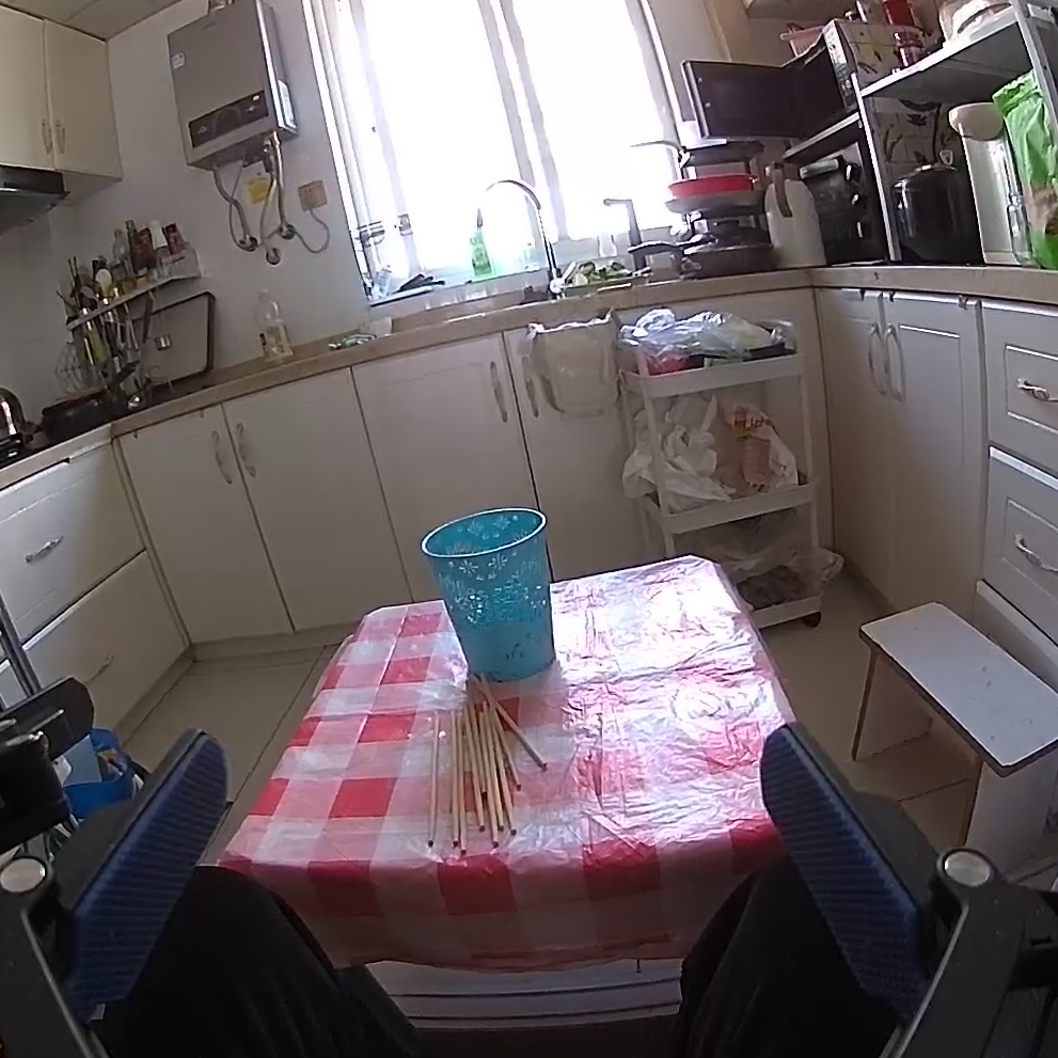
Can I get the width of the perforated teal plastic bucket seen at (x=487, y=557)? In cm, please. 11.2cm
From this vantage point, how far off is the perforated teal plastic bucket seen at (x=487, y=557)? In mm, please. 646mm
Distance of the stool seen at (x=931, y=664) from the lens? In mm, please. 766mm
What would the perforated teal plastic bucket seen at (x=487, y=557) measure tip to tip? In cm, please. 19.4cm
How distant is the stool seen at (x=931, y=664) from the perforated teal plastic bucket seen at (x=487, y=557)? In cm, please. 65.0cm
